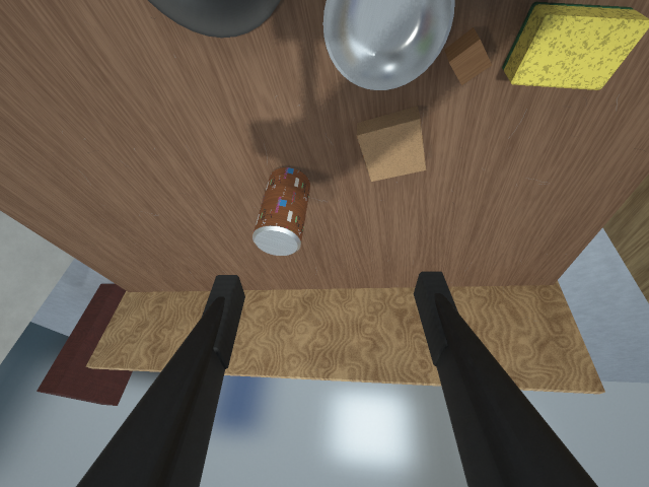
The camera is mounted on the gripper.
Operator: Left or right of the gripper: the sponge at (573,45)? Answer in a sentence.
Robot: Aligning the TCP with the sponge at (573,45) requires a shift to the right.
Operator: Left/right offset of the bowl at (385,39) with respect to the end effector? Answer in a sentence.
Robot: With respect to the gripper tips, the lateral displacement of the bowl at (385,39) is 0.061m to the right.
Operator: How big is the sideways gap from the hand to pixel (292,113), and which way? Answer in a sentence.
Robot: The side-to-side move that centers the gripper on pixel (292,113) is 0.041m to the left.
Operator: How far are the pincers' tips from the box at (392,144)? Answer in a sentence.
Robot: Right now, the box at (392,144) is 0.288m from the gripper tips.
Operator: For the next grasp on the can at (282,212), shift left or shift right? Answer in a sentence.
Robot: Aligning the TCP with the can at (282,212) requires a shift to the left.
